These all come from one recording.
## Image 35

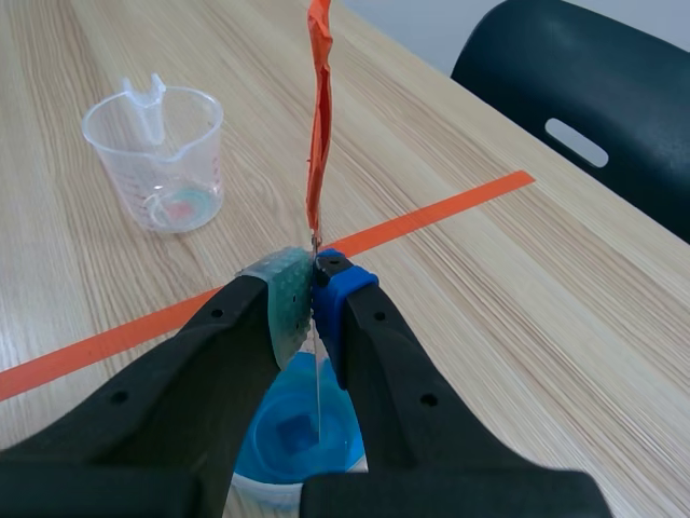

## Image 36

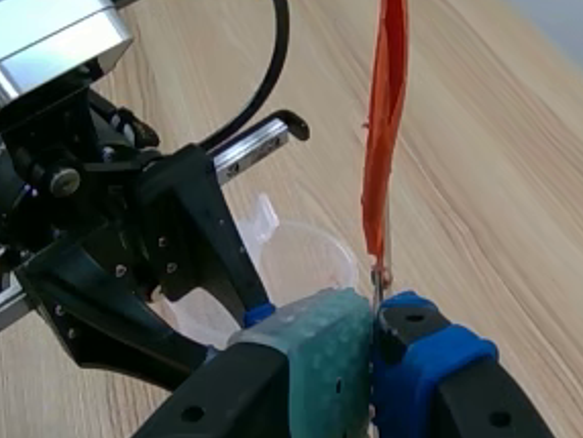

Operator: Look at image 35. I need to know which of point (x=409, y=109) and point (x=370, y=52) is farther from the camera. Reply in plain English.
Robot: Looking at point (x=409, y=109) and point (x=370, y=52), the one further back is point (x=370, y=52).
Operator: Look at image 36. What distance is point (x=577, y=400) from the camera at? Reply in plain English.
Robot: Point (x=577, y=400) appears at a camera distance of 43.4 cm.
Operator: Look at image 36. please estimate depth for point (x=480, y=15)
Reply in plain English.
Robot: The distance between the lens and point (x=480, y=15) is 85.4 cm.
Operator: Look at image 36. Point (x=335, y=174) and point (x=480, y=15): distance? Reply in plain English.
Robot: Taking depth into account, point (x=335, y=174) and point (x=480, y=15) are 33.9 cm apart.
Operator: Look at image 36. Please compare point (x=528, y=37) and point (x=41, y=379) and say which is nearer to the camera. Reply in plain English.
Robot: From the camera's viewpoint, the closer of point (x=528, y=37) and point (x=41, y=379) is point (x=41, y=379).
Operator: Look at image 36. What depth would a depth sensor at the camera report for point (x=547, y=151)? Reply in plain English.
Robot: In camera coordinates, point (x=547, y=151) has a depth of 64.3 cm.
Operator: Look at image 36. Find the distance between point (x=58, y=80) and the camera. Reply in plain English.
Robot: Point (x=58, y=80) sits 26.6 cm from the camera.
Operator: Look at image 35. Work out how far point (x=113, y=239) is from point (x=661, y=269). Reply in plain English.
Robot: Taking depth into account, point (x=113, y=239) and point (x=661, y=269) are 46.0 cm apart.
